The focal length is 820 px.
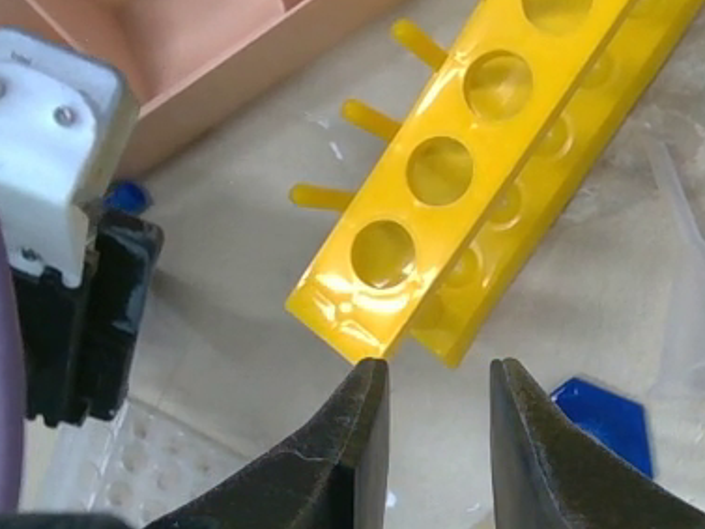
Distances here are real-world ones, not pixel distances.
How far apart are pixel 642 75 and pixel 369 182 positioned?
12.4cm

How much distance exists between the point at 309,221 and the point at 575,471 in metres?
0.293

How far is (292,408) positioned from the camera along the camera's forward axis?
1.225 ft

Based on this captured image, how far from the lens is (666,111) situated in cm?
31.2

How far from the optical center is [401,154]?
0.259 meters

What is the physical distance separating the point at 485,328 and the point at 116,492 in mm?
204

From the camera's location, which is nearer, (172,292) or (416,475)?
(416,475)

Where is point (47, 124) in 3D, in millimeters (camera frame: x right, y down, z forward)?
(-84, -39, 238)

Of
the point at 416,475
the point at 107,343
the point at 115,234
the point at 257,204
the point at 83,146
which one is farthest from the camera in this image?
the point at 257,204

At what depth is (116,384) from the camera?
12.94 inches

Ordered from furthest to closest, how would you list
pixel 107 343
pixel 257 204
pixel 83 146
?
pixel 257 204
pixel 107 343
pixel 83 146

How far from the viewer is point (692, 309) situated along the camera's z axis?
30.3 centimetres

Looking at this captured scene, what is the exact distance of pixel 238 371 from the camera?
0.386 metres

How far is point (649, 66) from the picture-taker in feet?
1.004

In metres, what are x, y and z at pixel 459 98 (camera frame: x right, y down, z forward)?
(0.034, -0.052, 0.252)

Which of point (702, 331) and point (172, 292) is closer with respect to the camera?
point (702, 331)

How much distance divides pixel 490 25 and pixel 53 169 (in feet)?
0.441

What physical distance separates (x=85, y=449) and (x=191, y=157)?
6.10 inches

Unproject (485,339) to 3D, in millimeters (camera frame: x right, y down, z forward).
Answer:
(56, 32, 338)

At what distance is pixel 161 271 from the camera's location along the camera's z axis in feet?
1.333

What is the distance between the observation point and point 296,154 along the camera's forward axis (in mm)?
379

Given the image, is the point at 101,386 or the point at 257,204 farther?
the point at 257,204

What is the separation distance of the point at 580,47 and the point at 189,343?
0.238m
